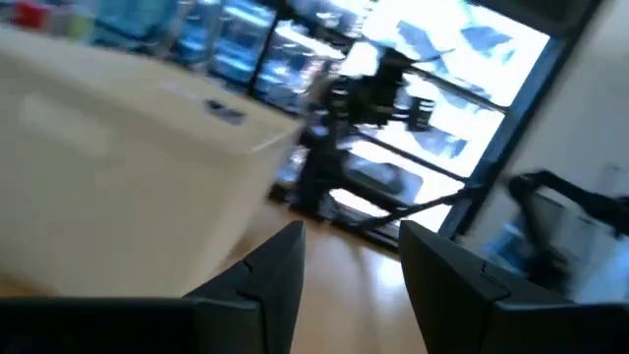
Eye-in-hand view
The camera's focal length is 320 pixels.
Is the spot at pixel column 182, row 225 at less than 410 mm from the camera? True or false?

true

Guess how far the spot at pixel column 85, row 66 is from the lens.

442 mm

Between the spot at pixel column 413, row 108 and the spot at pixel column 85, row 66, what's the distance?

498 mm

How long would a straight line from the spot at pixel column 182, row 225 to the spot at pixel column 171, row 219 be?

10 mm

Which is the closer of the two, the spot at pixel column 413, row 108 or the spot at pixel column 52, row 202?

the spot at pixel column 52, row 202

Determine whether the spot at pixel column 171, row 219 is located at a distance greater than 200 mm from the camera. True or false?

true

